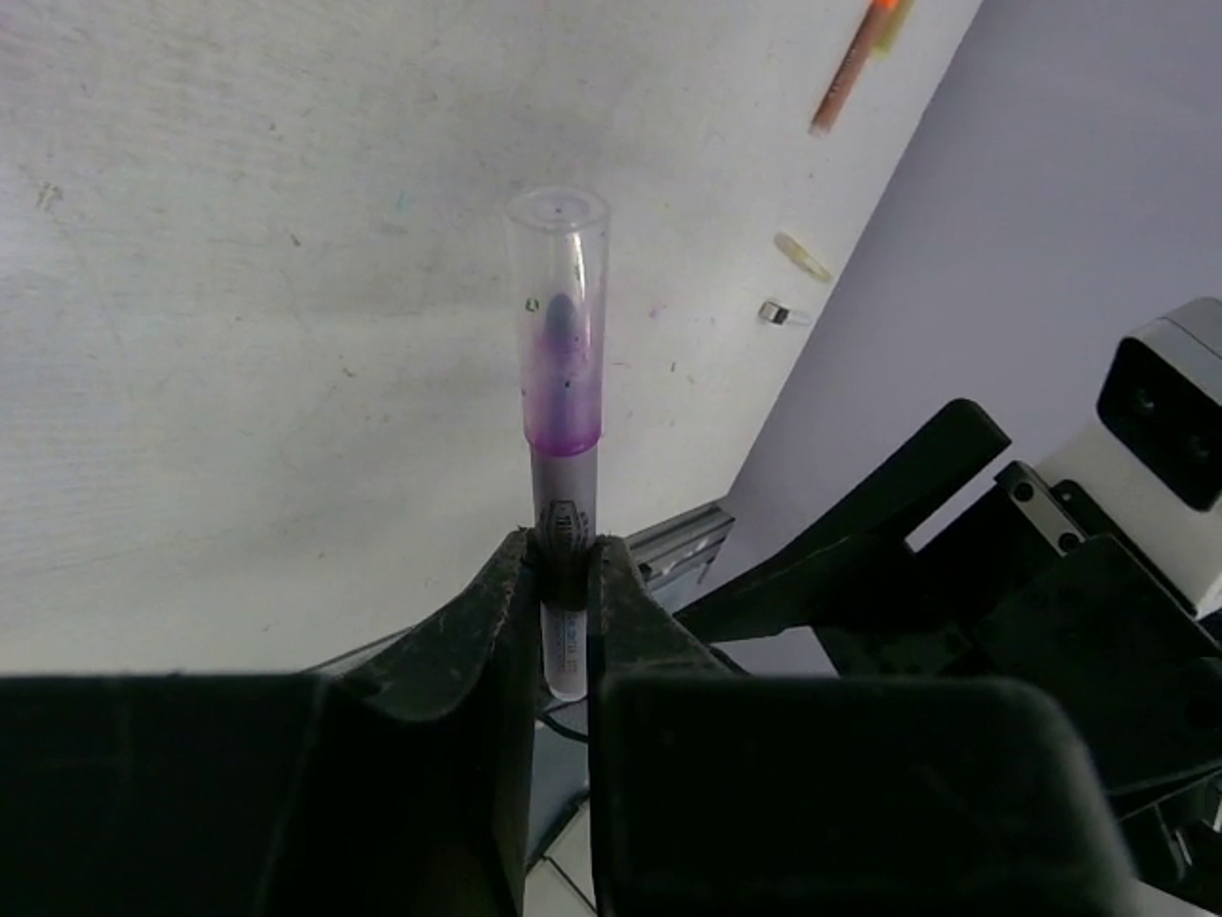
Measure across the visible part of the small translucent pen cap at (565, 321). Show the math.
Actual size: about 1.2 cm
Opposite edges: (518, 321), (604, 321)
Size in the image = 604 - 518 = 86 px
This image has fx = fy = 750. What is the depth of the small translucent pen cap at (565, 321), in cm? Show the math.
Depth = focal length * actual size / size in the image = 750 * 1.2 / 86 = 10.5 cm
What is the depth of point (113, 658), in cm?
25.3
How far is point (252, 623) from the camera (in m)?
0.301
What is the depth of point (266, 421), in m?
0.252
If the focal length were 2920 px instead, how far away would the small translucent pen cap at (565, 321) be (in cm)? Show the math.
Depth = focal length * actual size / size in the image = 2920 * 1.2 / 86 = 40.7 cm
